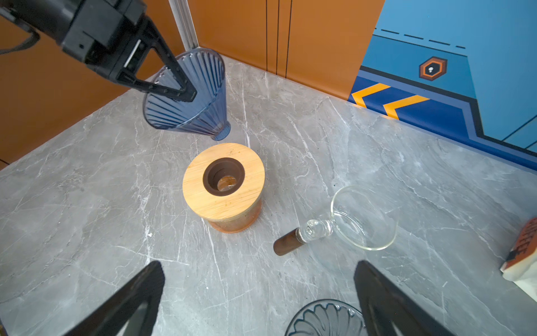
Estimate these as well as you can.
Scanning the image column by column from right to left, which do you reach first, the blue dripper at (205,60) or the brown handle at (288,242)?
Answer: the brown handle
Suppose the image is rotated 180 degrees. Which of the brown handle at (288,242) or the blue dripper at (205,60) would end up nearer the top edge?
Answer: the brown handle
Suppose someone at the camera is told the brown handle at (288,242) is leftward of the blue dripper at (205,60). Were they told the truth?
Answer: no
